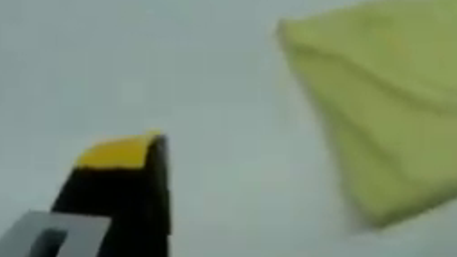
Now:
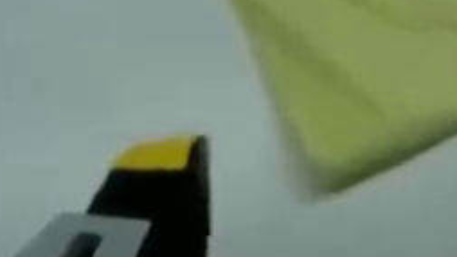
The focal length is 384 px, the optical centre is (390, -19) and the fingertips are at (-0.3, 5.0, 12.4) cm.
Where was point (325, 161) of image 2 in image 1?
[371, 209]
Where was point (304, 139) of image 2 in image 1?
[356, 193]
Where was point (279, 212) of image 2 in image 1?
[335, 240]
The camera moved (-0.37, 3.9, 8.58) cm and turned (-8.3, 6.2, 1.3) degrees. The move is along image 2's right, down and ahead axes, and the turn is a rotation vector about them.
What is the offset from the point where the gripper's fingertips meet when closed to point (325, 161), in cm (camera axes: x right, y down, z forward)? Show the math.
Same point in image 1: (371, 209)
Lens distortion: too large to triangulate
Depth by eye ≈ 17.3 cm
Right of the camera ≈ -3.2 cm
Down from the camera ≈ 9.0 cm
From the fingertips = (right, down, depth) - fingertips = (-3.2, 9.0, 17.3) - (-0.3, 5.0, 12.4) = (-2.9, 4.0, 4.9) cm
Would closing now pinch that exact spot? no
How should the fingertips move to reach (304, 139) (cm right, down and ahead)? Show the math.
Same point in image 1: (356, 193)
Lens distortion: too large to triangulate
Depth by eye ≈ 17.7 cm
Right of the camera ≈ -4.3 cm
Down from the camera ≈ 7.9 cm
From the fingertips = (right, down, depth) - fingertips = (-4.3, 7.9, 17.7) - (-0.3, 5.0, 12.4) = (-4.0, 2.9, 5.3) cm
Would closing now pinch that exact spot? no
